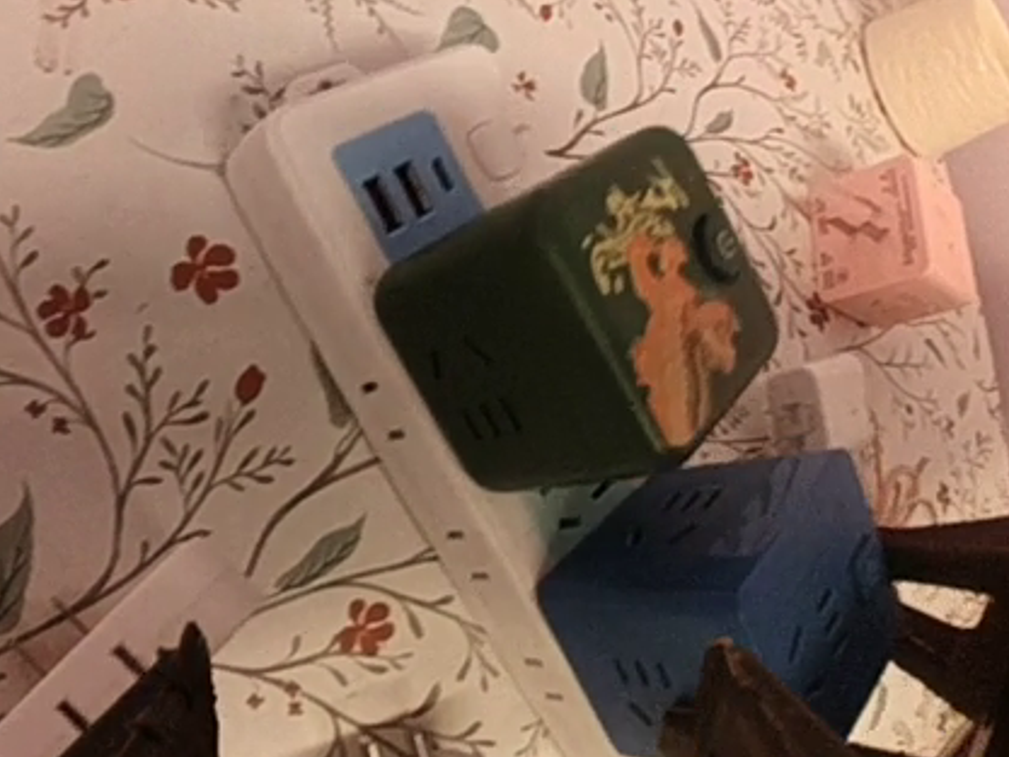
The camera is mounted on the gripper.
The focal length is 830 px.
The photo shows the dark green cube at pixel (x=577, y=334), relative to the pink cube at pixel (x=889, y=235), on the left.
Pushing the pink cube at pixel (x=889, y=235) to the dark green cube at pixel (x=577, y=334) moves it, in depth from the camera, closer
